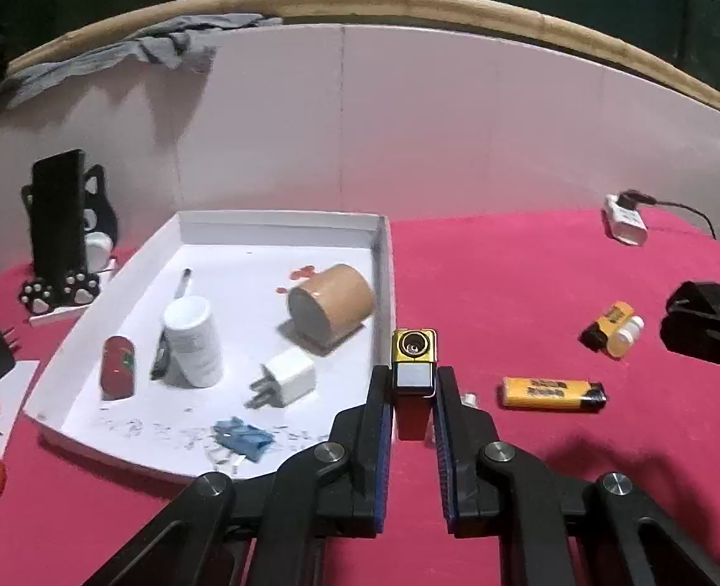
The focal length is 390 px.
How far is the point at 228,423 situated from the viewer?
224mm

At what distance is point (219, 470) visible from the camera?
0.679ft

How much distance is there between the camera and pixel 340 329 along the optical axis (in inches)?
11.14

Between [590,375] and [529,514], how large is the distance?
0.259 m

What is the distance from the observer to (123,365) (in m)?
0.242

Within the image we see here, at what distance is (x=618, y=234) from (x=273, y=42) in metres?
0.510

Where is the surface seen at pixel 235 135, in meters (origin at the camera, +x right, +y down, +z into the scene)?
(-0.144, -0.174, 0.394)

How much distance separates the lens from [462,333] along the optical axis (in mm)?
316

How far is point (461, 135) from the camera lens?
446mm

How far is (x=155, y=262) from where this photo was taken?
1.234 feet

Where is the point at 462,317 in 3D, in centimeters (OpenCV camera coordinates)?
(9.0, 2.2, 33.1)

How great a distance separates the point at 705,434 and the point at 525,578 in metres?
0.291

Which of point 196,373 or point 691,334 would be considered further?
point 196,373

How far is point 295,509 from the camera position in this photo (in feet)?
0.208

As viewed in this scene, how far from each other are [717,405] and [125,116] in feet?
2.159

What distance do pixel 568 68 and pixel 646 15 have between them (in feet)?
1.548

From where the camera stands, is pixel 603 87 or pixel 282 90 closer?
pixel 282 90

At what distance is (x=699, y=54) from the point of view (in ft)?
1.615

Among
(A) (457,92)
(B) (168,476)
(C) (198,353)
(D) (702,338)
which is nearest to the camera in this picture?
(D) (702,338)

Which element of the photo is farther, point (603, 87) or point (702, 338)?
point (603, 87)

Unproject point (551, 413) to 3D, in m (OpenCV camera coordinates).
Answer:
(0.134, 0.087, 0.240)

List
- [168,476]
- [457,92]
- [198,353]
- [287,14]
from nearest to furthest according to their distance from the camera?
[168,476] → [198,353] → [287,14] → [457,92]

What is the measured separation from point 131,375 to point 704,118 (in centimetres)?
99.0
